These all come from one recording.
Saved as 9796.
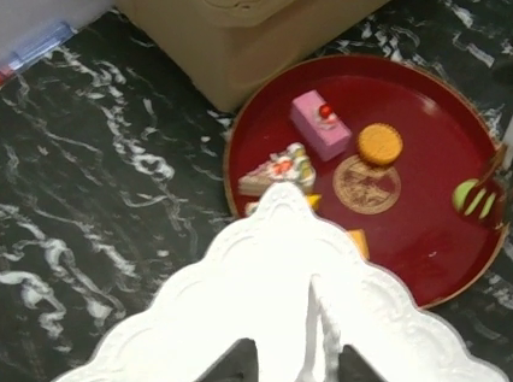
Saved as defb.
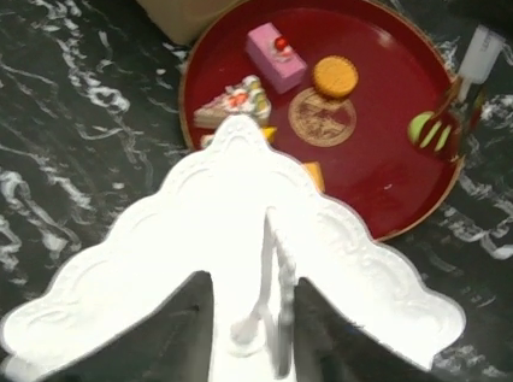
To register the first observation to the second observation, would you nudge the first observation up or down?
Up.
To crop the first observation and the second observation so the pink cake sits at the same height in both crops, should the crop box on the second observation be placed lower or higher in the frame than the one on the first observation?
Higher.
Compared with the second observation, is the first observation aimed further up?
Yes.
